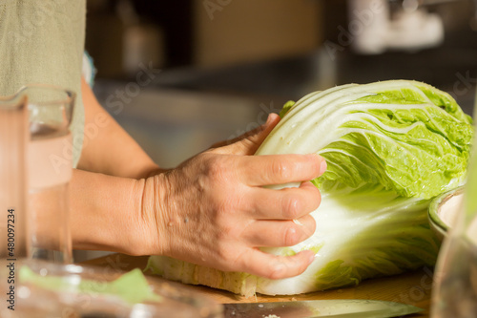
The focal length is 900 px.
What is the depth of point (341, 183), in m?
0.772
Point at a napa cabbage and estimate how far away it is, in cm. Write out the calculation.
Location: (360, 183)
Edge pixels: (237, 292), (454, 100)
Apparent size = sqrt((454 - 237)**2 + (292 - 100)**2) = 290 px
True size ~ 24.7 cm
Depth = focal length * true size / apparent size = 900 * 24.7 / 290 = 76.7 cm
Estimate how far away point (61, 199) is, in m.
0.576
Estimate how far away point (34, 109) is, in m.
0.560
